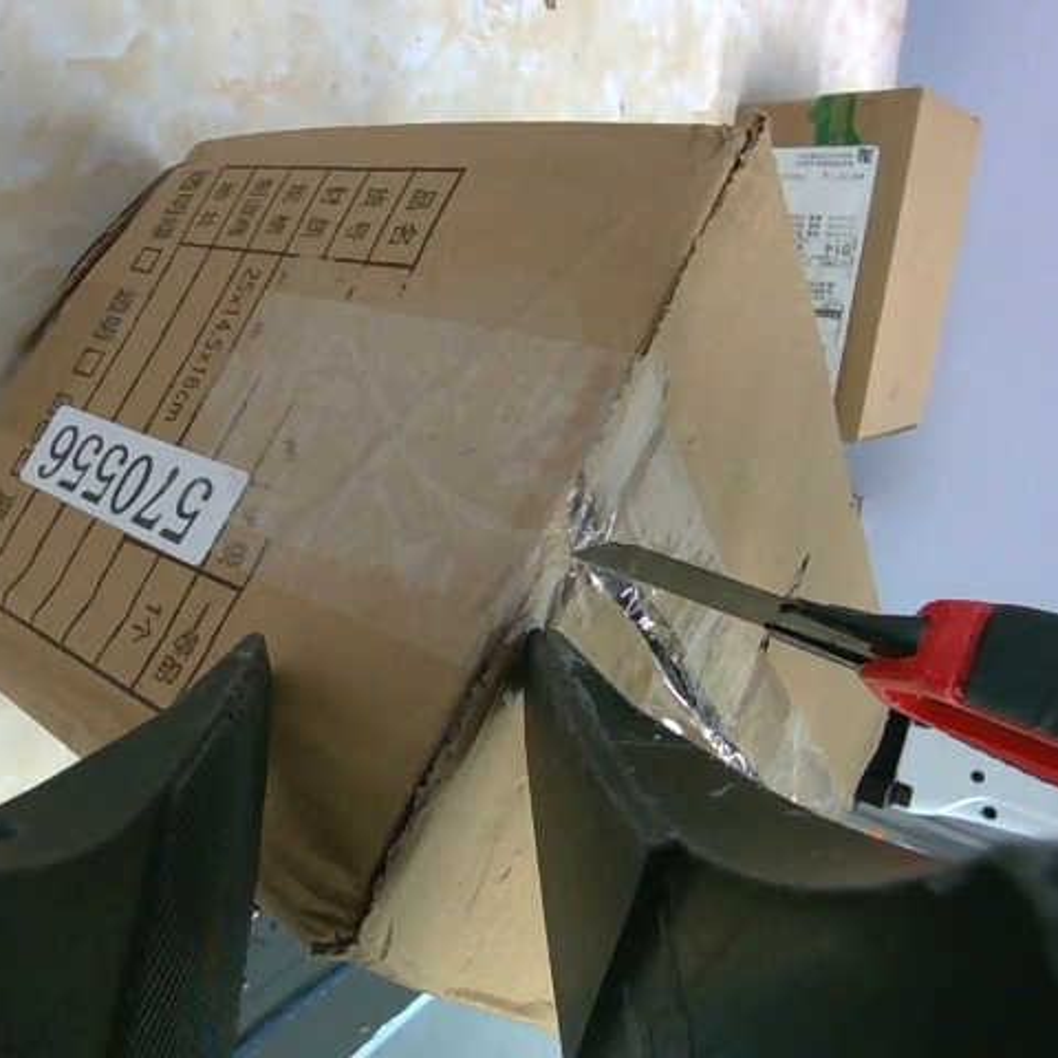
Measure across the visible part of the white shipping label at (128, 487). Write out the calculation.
True size ≈ 1.8 cm
Edge pixels: (112, 522), (152, 439)
Size in pixels = √((152 - 112)² + (522 - 439)²) = 92 px
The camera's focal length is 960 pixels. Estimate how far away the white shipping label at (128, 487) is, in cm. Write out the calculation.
Distance = focal length × true size / size in pixels = 960 × 1.8 / 92 = 18.8 cm
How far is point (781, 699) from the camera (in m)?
0.23
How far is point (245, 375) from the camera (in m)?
0.18
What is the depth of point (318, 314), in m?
0.18
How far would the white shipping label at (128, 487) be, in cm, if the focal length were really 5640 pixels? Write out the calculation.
Distance = focal length × true size / size in pixels = 5640 × 1.8 / 92 = 110.3 cm
